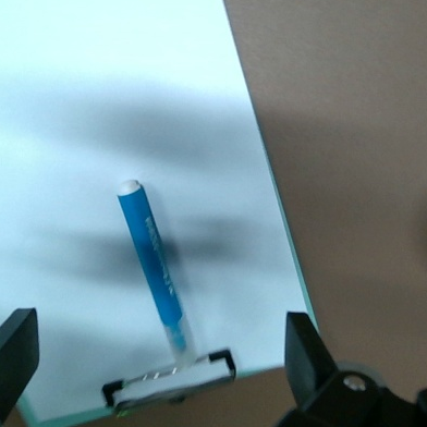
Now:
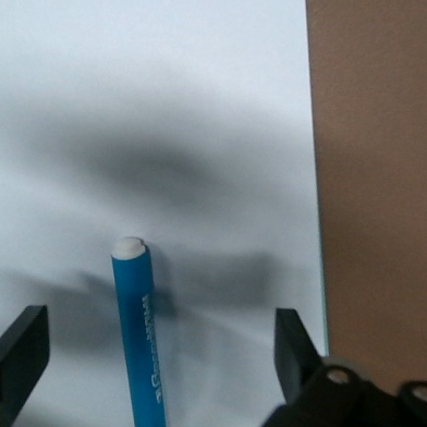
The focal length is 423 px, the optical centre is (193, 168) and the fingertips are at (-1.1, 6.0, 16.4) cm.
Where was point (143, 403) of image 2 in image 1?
[162, 300]
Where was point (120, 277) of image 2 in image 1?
[126, 208]
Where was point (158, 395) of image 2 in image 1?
[171, 291]
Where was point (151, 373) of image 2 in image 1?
[163, 274]
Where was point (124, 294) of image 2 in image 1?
[132, 220]
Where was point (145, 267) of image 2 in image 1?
[142, 198]
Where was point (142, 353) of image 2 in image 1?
[153, 262]
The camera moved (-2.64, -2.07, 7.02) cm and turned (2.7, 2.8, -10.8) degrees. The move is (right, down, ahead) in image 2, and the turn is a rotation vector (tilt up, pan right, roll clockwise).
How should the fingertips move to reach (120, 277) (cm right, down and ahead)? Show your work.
Same point in image 1: (126, 208)
Lens distortion: small
Corrected for the turn = (126, 208) rotated by (-2.7, -2.8, 10.8) degrees = (96, 213)
Shift in y = 213 − 277 = -64 px
Pixels from centre = 213 − 168 = 45 px
Depth = (focal length × move down − pixels from centre × move ahead) ÷ shift = (423 × (-2.07) − 45 × 7.02) ÷ (-64) = (-875.61 − 315.9) ÷ (-64) = -1191.51 ÷ (-64) = 18.6 cm
Right of the camera = (x − centre x) × depth ÷ focal length = (120 − 193) × 18.6 ÷ 423 = -3.2 cm
Down from the camera = (y − centre y) × depth ÷ focal length = (277 − 168) × 18.6 ÷ 423 = 4.8 cm
Offset = (right, down, depth) − fingertips = (-3.2, 4.8, 18.6) − (-1.1, 6.0, 16.4) = (-2.1, -1.2, 2.2) cm
Between the fingers? no
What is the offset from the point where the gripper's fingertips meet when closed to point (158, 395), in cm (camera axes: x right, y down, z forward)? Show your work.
Same point in image 1: (171, 291)
Lens distortion: small
Corrected for the turn = (171, 291) rotated by (-2.7, -2.8, 10.8) degrees = (125, 305)
Shift in y = 305 − 395 = -90 px
Pixels from centre = 305 − 168 = 137 px
Depth = (focal length × move down − pixels from centre × move ahead) ÷ shift = (423 × (-2.07) − 137 × 7.02) ÷ (-90) = (-875.61 − 961.74) ÷ (-90) = -1837.35 ÷ (-90) = 20.4 cm
Right of the camera ≈ -1.7 cm
Down from the camera ≈ 11.1 cm
Offset = (right, down, depth) − fingertips = (-1.7, 11.1, 20.4) − (-1.1, 6.0, 16.4) = (-0.6, 5.1, 4.0) cm
Between the fingers? no
